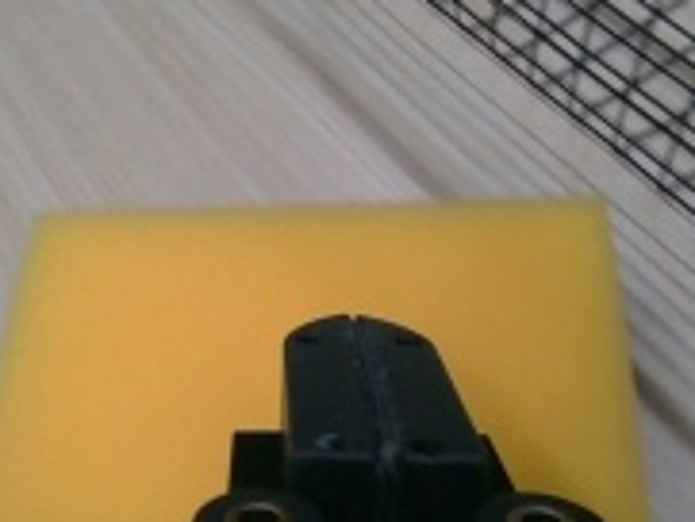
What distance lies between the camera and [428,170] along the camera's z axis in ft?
0.643

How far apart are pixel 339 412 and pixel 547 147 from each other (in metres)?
0.131

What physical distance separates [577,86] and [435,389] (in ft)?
0.454

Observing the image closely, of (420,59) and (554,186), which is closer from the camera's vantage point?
(554,186)

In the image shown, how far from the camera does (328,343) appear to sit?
0.098m

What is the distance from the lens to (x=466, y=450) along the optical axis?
75 mm

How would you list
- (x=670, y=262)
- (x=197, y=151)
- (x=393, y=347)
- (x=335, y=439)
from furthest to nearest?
(x=197, y=151)
(x=670, y=262)
(x=393, y=347)
(x=335, y=439)

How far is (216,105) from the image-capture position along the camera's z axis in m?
0.213

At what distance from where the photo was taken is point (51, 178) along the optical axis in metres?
0.206

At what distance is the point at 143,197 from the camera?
0.654 feet

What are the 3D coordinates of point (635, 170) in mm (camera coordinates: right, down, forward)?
(63, -19, 191)

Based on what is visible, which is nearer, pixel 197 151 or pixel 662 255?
pixel 662 255

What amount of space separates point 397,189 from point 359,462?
0.125 m

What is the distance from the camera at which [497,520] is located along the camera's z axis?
0.070 m

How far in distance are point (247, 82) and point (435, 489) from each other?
0.161m

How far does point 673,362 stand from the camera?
0.544ft

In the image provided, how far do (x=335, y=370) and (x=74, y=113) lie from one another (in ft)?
0.503

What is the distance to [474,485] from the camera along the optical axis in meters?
0.075

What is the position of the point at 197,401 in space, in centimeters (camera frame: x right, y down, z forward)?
(-2.4, 2.3, 13.3)

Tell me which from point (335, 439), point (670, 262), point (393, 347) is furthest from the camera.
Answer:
point (670, 262)

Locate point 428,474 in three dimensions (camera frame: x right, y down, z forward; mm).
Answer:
(7, 19, 74)
